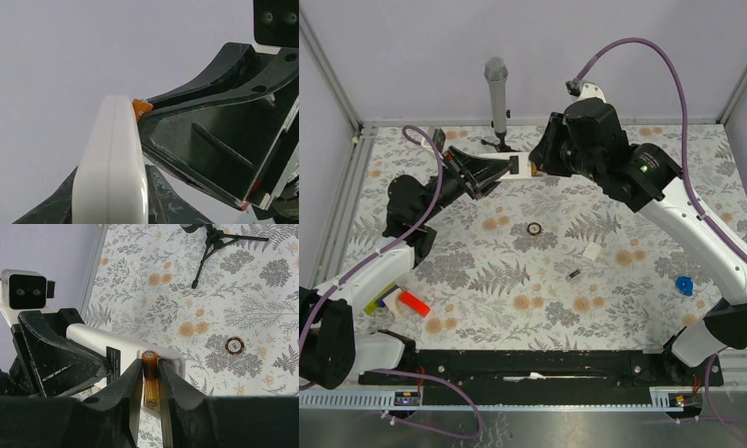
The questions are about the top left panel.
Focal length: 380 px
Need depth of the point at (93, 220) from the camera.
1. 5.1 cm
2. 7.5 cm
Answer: 2. 7.5 cm
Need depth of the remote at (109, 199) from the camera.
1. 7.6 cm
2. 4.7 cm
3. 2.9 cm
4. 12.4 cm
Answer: 1. 7.6 cm
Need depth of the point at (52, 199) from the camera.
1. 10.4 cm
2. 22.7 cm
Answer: 1. 10.4 cm
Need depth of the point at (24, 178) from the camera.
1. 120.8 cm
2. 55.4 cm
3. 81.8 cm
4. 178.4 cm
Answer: 3. 81.8 cm
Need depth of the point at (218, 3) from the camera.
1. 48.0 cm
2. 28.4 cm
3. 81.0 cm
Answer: 3. 81.0 cm
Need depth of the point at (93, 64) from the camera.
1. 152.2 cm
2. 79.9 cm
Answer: 2. 79.9 cm
